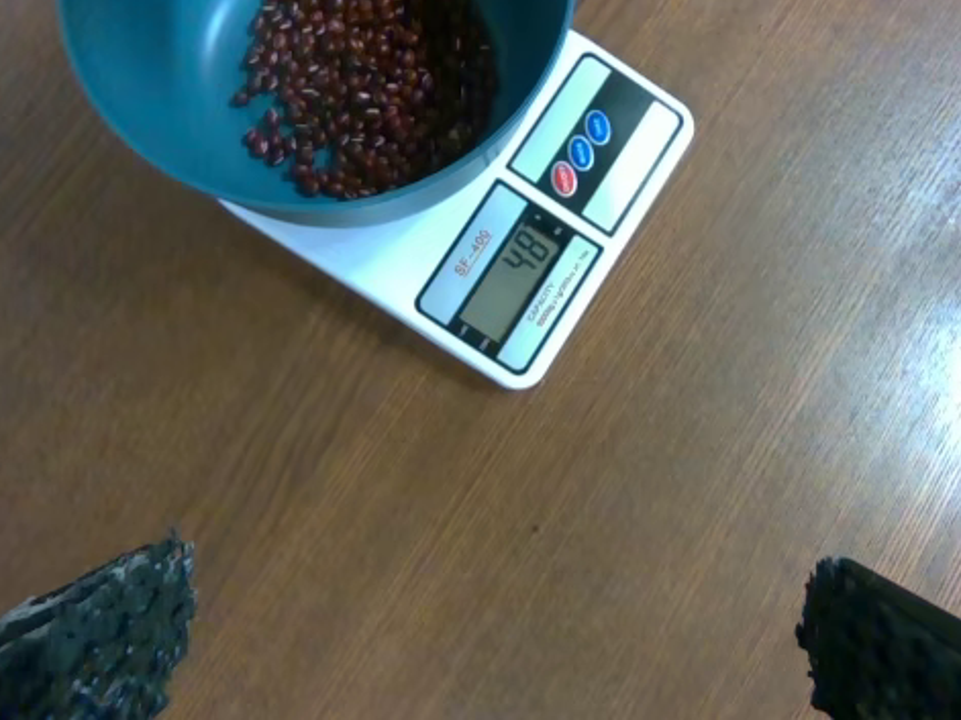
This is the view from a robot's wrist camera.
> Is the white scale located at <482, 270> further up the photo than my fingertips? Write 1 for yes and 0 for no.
1
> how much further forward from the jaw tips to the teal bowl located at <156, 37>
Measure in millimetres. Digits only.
207
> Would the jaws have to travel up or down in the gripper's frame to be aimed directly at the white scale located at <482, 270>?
down
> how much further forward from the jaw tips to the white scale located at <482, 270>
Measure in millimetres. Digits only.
200
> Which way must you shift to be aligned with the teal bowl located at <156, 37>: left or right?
left
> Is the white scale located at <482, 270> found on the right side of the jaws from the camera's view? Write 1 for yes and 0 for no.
0
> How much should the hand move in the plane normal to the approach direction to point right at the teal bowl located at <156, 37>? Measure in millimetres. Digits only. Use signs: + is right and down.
(-135, -70)
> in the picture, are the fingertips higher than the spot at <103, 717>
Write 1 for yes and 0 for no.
1
